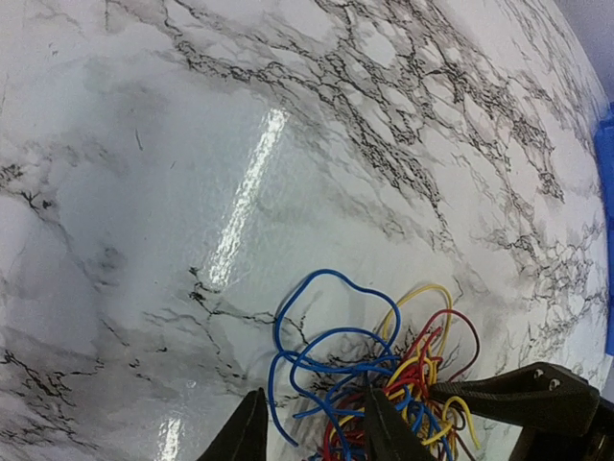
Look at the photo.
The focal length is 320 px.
What's the z-distance of the spot at pixel 127,335 from the camera in centimeters? Number only. -> 10.9
Can you tell how far the spot at pixel 58,182 is from the camera in centimeters? Number only. -> 9.5
How far is the spot at pixel 305,332 located from the spot at pixel 272,253 in centimeters? Number only. -> 4.0
Find the real distance, not the image one, between the spot at pixel 123,448 and the spot at pixel 230,375. (in centimeters) Number only. -> 6.4
Which has the larger distance to the camera, the spot at pixel 230,375 or the spot at pixel 413,59? -> spot at pixel 413,59
what is distance of the spot at pixel 272,253 to the camera
(in centimeters) Number only. -> 13.4
From this vantage point, how far off is the spot at pixel 305,332 in centimeters? Number only. -> 14.3
